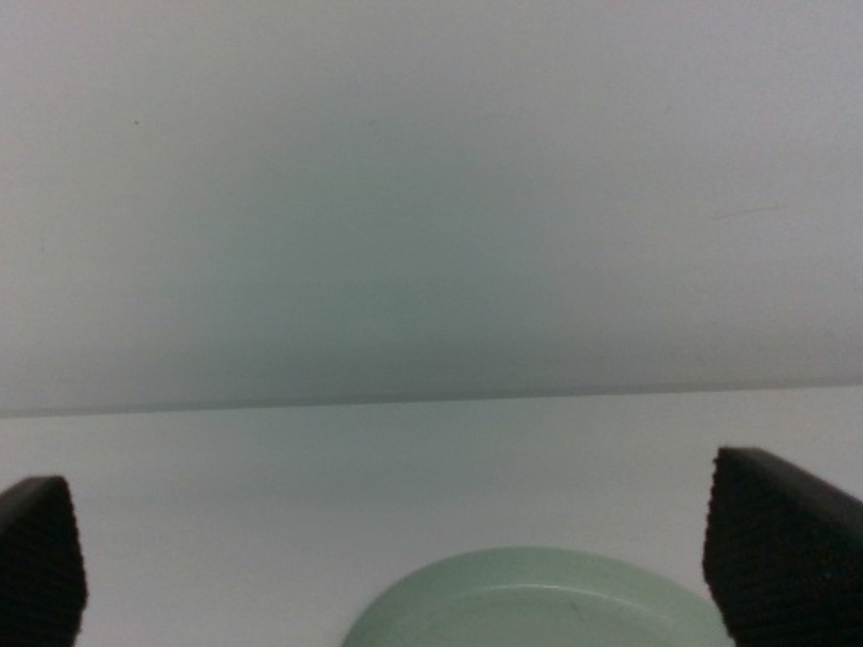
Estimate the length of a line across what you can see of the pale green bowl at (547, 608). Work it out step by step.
True span ≈ 15.8 cm
Edges: (376, 596), (700, 596)
Span in pixels = 700 - 376 = 324 px
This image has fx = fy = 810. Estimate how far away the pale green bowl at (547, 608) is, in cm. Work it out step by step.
Distance from the camera = focal length × true span / span in pixels = 810 × 15.8 / 324 = 39.5 cm
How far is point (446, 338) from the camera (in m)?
0.675
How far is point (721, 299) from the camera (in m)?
0.669
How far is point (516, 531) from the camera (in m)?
0.466
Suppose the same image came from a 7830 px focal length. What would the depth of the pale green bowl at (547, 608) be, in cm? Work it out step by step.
Distance from the camera = focal length × true span / span in pixels = 7830 × 15.8 / 324 = 381.8 cm
